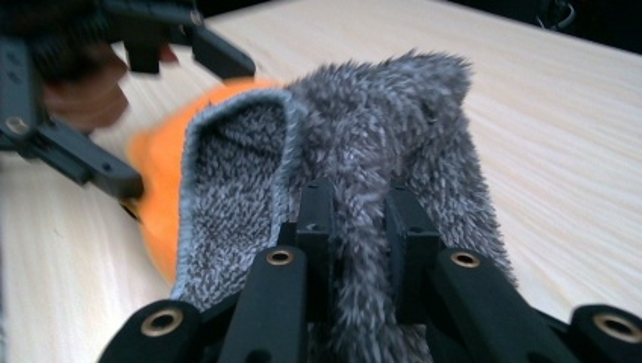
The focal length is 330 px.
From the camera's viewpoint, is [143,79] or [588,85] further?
[143,79]

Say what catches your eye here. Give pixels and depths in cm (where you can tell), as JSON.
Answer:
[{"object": "ball", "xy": [159, 174]}, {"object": "cloth", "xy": [379, 129], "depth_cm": 10.7}]

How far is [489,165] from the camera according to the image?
0.253m

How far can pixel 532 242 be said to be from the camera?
0.203 meters

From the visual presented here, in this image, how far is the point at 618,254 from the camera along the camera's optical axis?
0.633ft

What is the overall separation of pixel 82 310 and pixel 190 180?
0.137 meters

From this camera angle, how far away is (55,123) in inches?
5.52

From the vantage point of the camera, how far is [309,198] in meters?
0.088

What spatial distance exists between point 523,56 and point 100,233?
1.497 feet

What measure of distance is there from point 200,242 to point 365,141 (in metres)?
0.064

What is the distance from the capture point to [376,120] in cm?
10.9

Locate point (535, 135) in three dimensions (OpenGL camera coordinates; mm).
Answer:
(183, 40, -277)

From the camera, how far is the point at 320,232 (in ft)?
0.238

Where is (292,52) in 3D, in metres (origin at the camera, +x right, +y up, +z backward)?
(-0.035, 0.170, -0.428)

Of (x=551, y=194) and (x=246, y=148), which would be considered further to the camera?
(x=551, y=194)

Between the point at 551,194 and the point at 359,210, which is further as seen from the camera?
the point at 551,194

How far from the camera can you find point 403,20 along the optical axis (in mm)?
485

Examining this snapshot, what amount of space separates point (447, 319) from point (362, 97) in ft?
0.256
